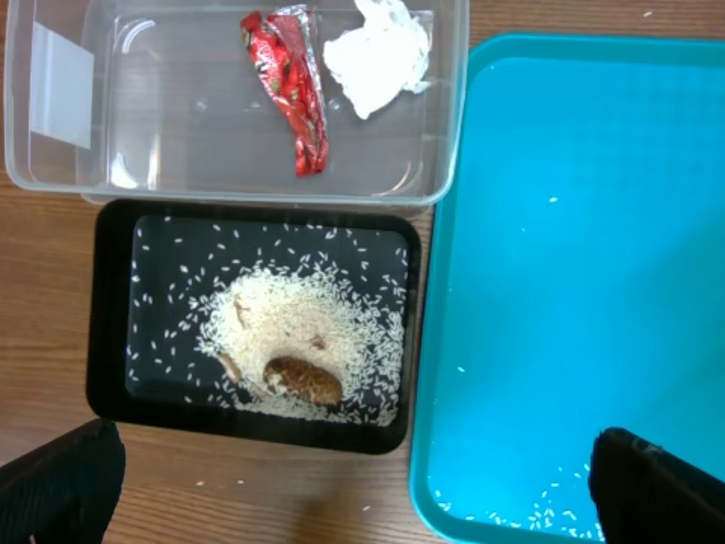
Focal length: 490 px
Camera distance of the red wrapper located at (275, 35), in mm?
About 390 mm.
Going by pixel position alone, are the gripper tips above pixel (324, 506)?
Yes.
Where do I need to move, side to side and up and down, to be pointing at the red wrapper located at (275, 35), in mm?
Left 67 mm and up 71 mm.
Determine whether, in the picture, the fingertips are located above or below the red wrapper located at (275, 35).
Below.
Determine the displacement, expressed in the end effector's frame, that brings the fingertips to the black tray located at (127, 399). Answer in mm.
Left 207 mm, down 222 mm and forward 271 mm.
